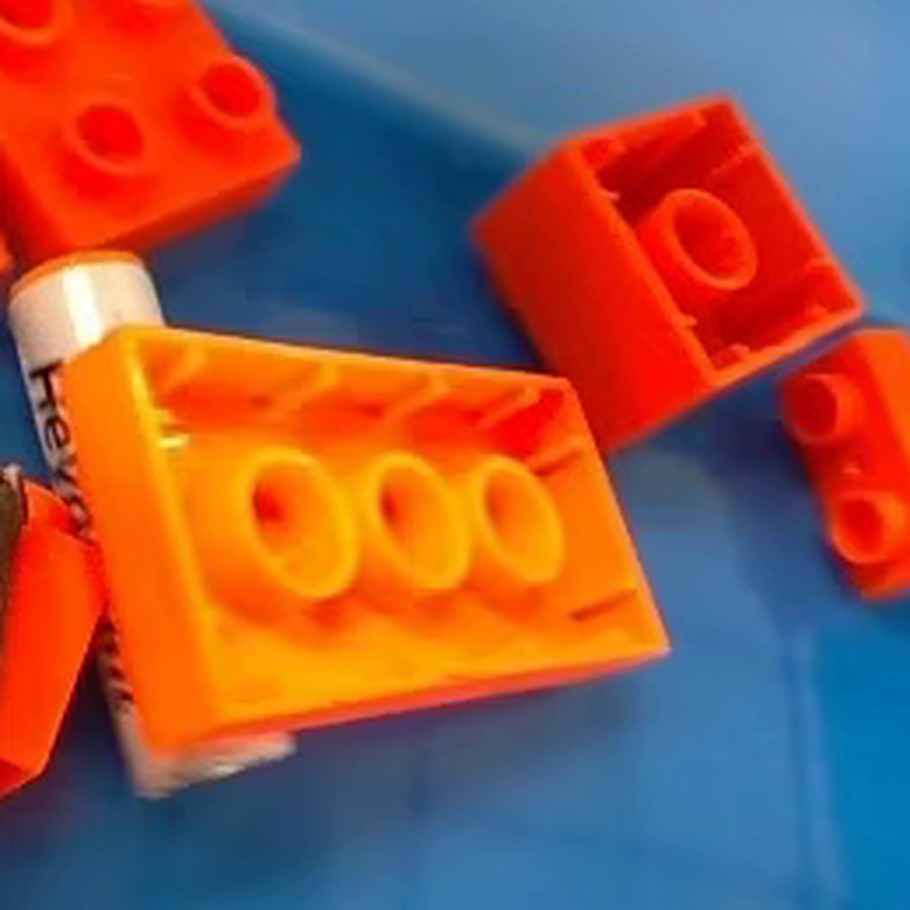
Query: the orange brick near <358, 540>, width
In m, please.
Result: 0.031 m
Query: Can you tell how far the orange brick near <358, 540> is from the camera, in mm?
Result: I'd say 117 mm.
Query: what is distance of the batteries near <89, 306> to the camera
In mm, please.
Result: Roughly 125 mm from the viewpoint.
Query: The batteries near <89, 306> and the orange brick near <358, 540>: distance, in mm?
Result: Around 32 mm.
